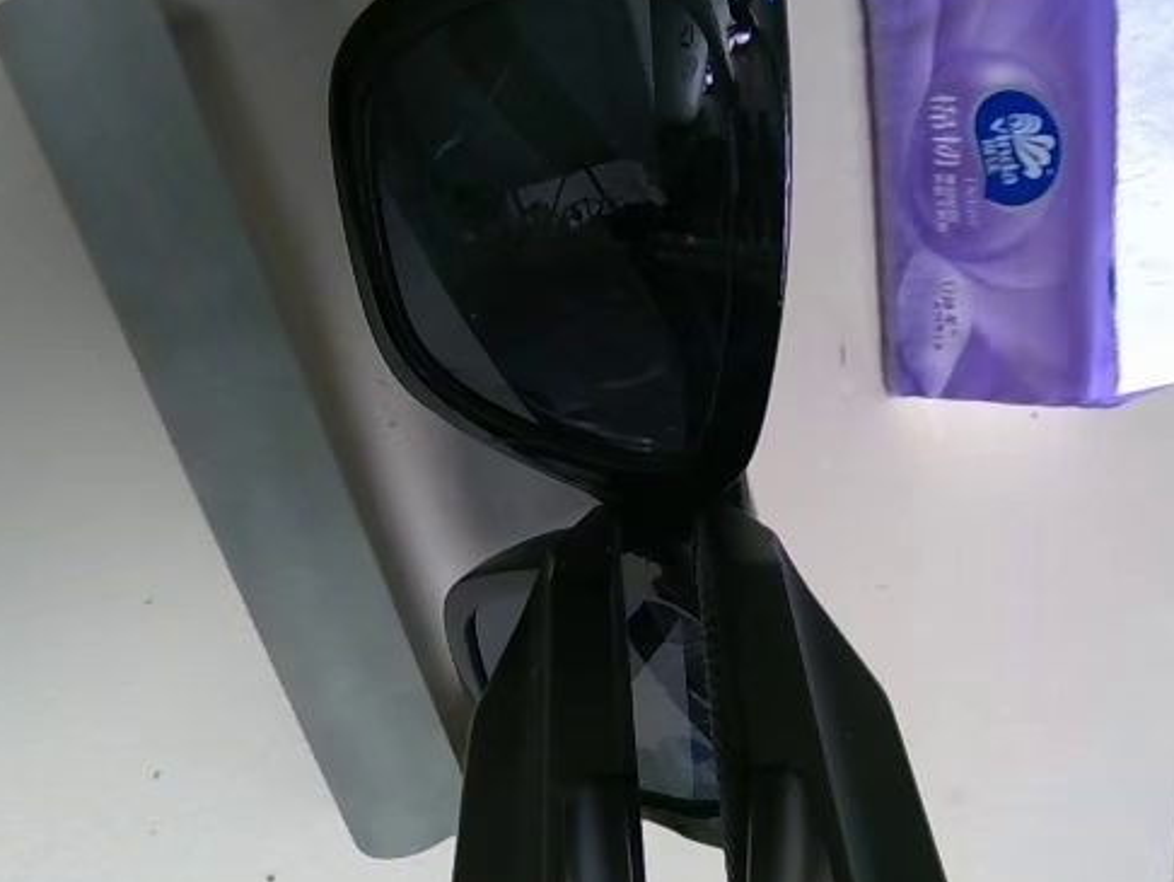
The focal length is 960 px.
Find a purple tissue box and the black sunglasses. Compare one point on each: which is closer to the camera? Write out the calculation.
Purple tissue box: pixel (1064, 153), depth ≈ 20.5 cm
Black sunglasses: pixel (568, 196), depth ≈ 11.6 cm
Compare the depths: 11.6 < 20.5
Answer: black sunglasses
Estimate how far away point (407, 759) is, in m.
0.18
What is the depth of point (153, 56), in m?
0.14
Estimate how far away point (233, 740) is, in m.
0.19
